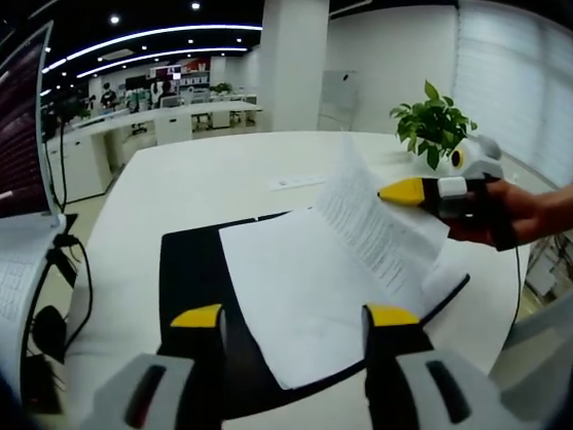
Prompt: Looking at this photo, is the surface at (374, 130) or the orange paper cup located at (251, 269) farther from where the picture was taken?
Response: The camera can't see the orange paper cup from here.

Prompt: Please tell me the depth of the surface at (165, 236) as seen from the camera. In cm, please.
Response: 35.9 centimetres

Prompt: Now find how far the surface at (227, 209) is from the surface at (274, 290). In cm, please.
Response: 22.7 centimetres

